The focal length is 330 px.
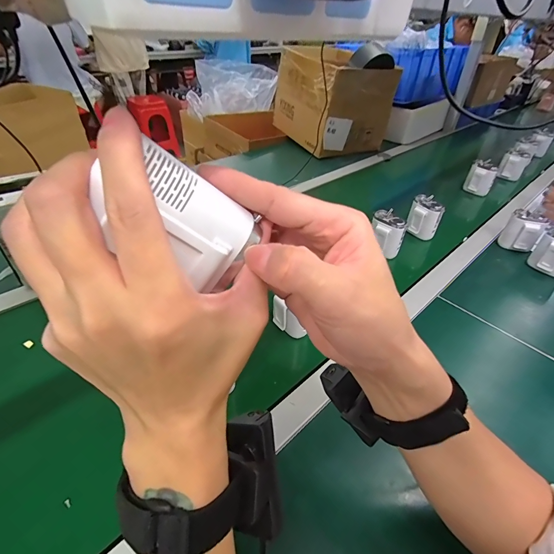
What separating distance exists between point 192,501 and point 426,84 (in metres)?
1.53

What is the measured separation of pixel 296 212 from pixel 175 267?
7.3cm

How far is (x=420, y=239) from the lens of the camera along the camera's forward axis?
757 millimetres

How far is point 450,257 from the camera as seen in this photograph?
76.5 centimetres

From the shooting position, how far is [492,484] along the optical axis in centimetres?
22.9

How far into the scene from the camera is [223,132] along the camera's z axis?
119.9cm

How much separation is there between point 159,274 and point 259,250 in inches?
2.28

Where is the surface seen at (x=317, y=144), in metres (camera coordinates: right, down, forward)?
(0.133, -0.435, 1.074)

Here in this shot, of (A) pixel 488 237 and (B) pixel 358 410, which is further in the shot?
(A) pixel 488 237

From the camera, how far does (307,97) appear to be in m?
1.07

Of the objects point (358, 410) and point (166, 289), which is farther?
point (358, 410)

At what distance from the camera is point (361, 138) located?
111.7cm

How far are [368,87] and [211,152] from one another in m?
0.65

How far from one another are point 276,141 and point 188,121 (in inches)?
20.56

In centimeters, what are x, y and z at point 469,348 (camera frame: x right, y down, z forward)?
(30.9, 11.6, 52.5)

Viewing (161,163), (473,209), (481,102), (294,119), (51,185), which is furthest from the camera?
(481,102)

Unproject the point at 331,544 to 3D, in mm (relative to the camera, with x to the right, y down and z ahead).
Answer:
(53, 265, 323)

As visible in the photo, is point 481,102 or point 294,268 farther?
point 481,102

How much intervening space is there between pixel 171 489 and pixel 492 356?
52.7cm

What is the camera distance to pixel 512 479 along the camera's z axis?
0.24 m

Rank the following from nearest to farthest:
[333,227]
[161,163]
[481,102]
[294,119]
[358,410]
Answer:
[161,163]
[333,227]
[358,410]
[294,119]
[481,102]

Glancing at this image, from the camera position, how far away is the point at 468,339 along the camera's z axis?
21.02 inches

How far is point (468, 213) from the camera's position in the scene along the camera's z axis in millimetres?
1007
